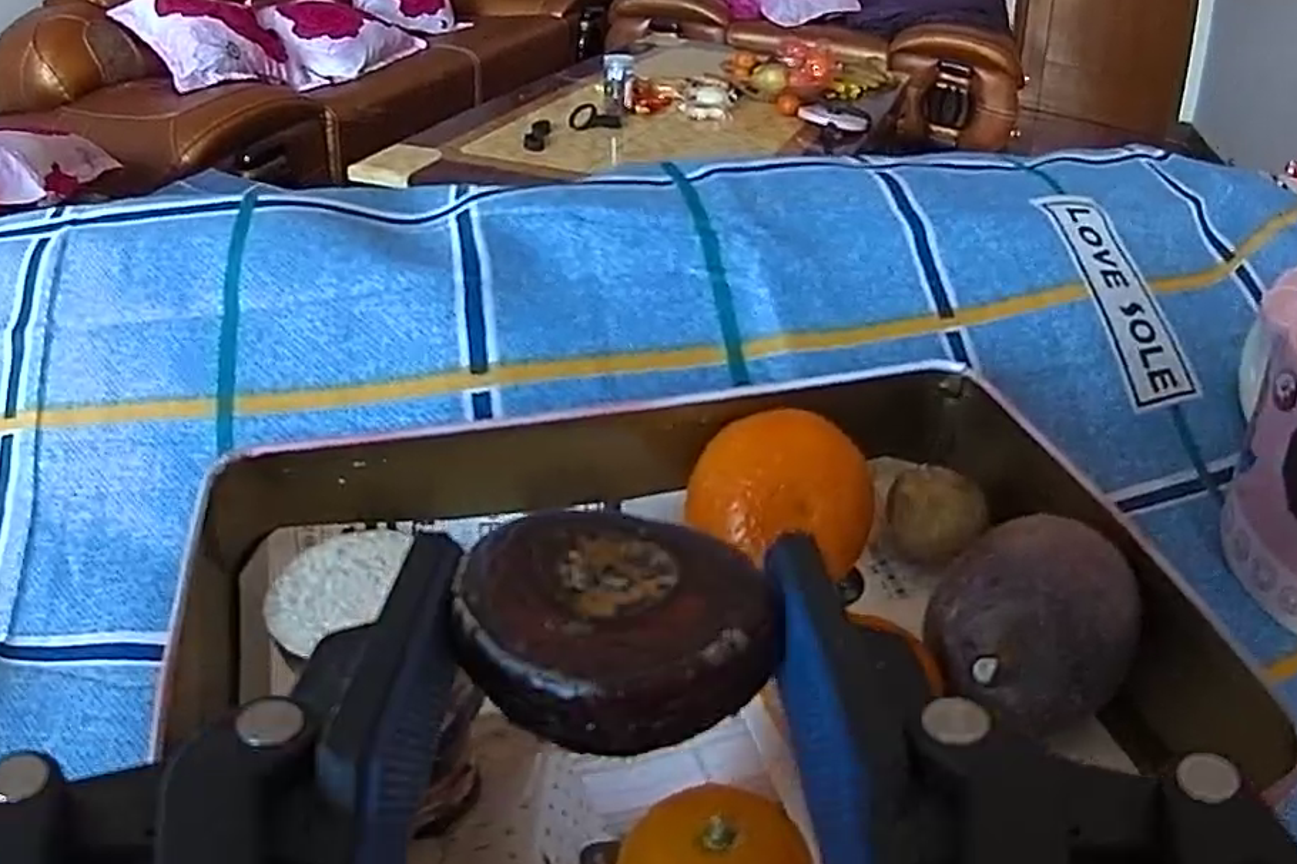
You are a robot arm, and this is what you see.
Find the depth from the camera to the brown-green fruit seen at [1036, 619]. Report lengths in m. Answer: 0.151 meters
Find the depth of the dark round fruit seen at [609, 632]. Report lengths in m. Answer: 0.098 meters
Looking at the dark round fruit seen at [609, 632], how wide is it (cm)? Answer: 4.0 centimeters
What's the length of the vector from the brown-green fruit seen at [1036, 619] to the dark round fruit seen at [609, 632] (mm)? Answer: 101 millimeters
